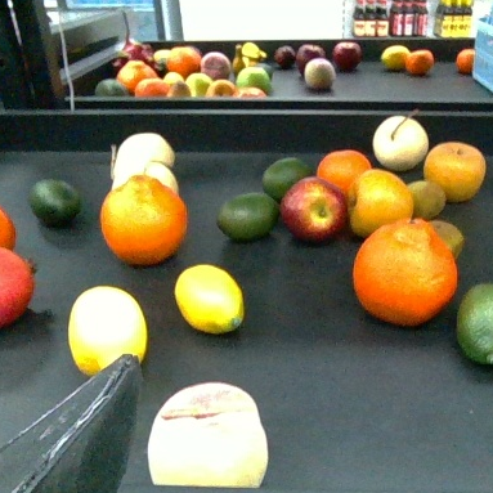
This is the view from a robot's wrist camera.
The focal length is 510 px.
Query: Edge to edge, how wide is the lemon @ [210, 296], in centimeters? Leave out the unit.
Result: 6.7
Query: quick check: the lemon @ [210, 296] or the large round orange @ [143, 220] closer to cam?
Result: lemon
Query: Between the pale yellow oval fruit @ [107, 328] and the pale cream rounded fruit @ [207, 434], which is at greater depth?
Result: pale yellow oval fruit
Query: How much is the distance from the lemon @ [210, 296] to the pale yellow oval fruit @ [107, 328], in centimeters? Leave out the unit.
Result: 9.8
